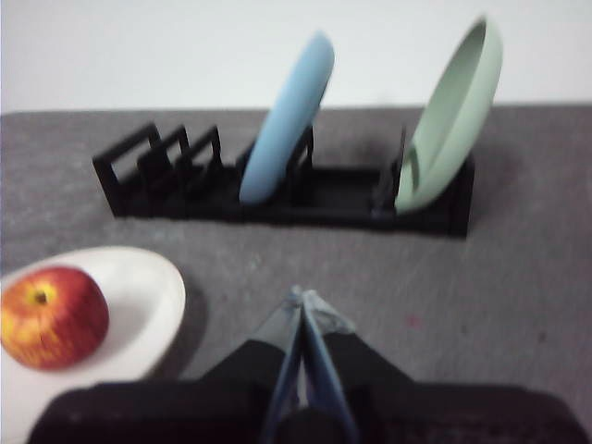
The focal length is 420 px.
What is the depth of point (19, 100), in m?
0.921
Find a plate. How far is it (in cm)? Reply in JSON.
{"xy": [292, 113], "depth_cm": 35.6}
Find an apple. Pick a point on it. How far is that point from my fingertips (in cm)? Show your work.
Where the fingertips would meet: at (303, 301), depth ≈ 13.4 cm
Apple: at (54, 309), depth ≈ 28.4 cm
Ahead = object depth - fingertip depth = 28.4 - 13.4 = 15.0 cm
Right of the fingertips ≈ -16.8 cm
Down from the fingertips ≈ 3.4 cm
Total distance = sqrt(ahead^2 + right^2 + down^2) = sqrt(15.0^2 + (-16.8)^2 + 3.4^2) = 22.8 cm
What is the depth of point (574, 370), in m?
0.278
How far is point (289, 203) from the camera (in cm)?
45.2
